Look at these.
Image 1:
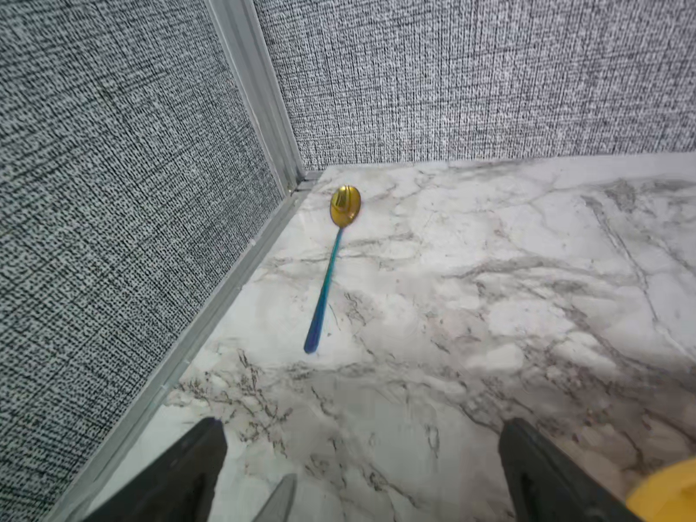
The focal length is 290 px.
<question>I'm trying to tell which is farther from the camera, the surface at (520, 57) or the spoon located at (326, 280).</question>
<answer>surface at (520, 57)</answer>
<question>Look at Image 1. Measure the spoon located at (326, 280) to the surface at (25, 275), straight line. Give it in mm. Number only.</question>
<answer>247</answer>
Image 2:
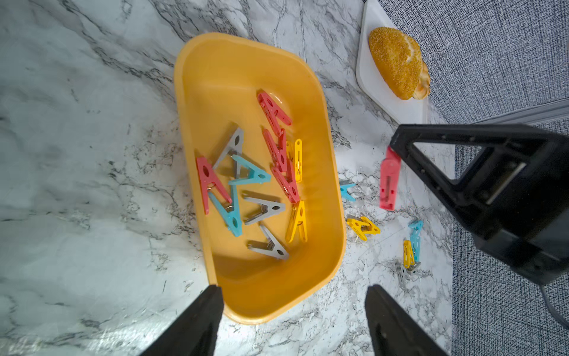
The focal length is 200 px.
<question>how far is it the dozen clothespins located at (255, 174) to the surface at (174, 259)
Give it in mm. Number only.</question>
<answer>113</answer>
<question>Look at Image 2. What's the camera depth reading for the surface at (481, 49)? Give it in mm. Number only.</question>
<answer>518</answer>
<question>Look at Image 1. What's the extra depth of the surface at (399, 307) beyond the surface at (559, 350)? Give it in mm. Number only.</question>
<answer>47</answer>
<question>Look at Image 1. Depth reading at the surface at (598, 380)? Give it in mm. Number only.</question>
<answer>170</answer>
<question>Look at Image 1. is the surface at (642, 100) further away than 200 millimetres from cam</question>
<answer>Yes.</answer>
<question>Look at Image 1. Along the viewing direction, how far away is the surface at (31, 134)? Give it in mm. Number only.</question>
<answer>243</answer>
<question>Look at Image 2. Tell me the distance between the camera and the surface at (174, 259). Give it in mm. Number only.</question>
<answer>193</answer>
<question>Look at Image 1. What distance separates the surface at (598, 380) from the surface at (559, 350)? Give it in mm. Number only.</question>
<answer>24</answer>
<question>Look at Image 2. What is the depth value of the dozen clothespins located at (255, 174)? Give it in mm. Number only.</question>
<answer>230</answer>
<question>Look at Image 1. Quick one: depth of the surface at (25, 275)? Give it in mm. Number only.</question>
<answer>246</answer>
